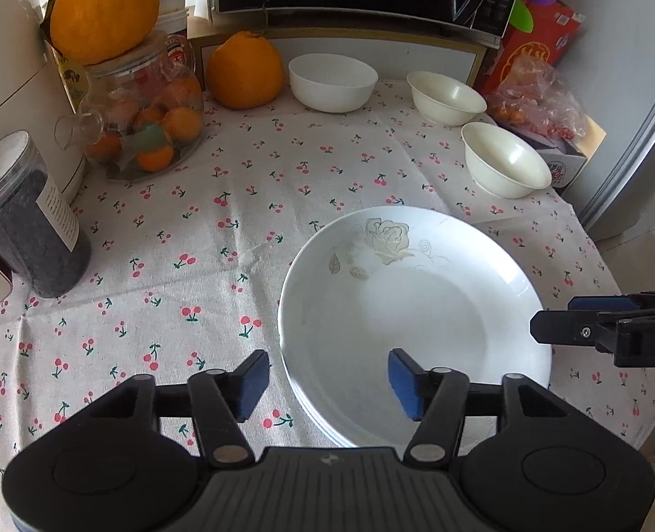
[request] Please report the distance between the lens and the cherry-print tablecloth located at x=224, y=224.
[reply] 25.9 centimetres
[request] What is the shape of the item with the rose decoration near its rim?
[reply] It is round.
[request] How far is the big orange located at x=243, y=70 from me, looking through this camera?
[reply] 31.6 centimetres
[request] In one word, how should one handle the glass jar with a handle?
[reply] Carefully
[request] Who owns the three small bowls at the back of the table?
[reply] The photo cannot show that.
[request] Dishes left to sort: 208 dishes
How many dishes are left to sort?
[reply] 208 dishes are left.
